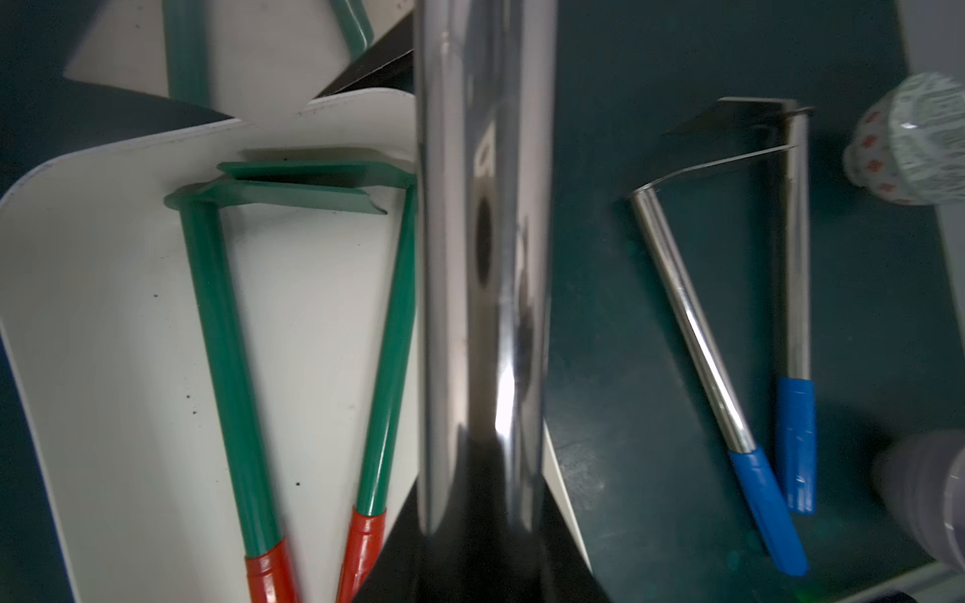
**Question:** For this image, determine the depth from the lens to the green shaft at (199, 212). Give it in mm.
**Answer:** 229

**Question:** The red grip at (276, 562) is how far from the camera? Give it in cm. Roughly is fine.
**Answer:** 23

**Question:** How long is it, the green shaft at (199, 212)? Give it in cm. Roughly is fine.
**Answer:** 23

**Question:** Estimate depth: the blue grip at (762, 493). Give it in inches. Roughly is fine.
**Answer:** 11

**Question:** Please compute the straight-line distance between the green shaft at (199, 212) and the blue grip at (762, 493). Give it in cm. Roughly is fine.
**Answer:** 49

